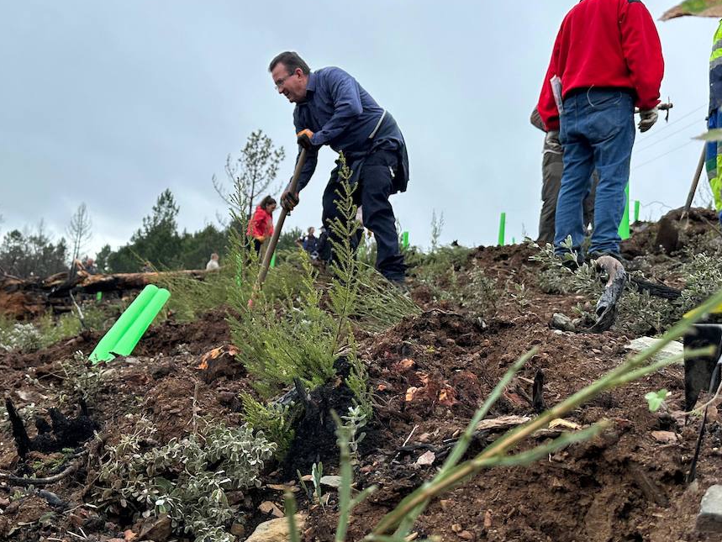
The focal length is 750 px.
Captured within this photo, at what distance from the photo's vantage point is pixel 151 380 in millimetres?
3654

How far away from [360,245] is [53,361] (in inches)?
94.1

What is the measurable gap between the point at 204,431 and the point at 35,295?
282 inches

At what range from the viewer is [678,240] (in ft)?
20.6

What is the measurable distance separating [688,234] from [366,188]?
114 inches

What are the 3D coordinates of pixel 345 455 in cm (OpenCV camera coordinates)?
(-2, 18, 74)

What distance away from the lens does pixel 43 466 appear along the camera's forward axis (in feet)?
9.25

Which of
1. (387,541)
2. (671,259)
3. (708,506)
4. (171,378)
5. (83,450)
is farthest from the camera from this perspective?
(671,259)

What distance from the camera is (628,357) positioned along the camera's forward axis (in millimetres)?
2917

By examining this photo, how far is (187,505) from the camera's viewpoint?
229 cm

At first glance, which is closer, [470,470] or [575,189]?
[470,470]

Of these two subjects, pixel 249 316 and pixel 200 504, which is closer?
pixel 200 504

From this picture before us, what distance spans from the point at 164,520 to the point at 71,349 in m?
3.34

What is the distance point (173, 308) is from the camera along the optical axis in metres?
5.82

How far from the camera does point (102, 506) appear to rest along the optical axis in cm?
238

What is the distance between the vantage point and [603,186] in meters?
4.67

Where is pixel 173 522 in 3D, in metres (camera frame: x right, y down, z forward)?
(-0.57, 0.76, 2.24)

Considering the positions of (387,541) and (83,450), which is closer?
(387,541)

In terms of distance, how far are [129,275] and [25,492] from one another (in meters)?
7.19

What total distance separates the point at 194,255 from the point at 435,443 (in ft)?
69.6

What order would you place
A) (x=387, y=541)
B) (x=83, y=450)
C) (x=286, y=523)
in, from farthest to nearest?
(x=83, y=450) > (x=286, y=523) > (x=387, y=541)

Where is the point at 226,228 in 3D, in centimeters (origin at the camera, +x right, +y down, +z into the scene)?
(-99, -31, 543)

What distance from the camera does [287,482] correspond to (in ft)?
7.81
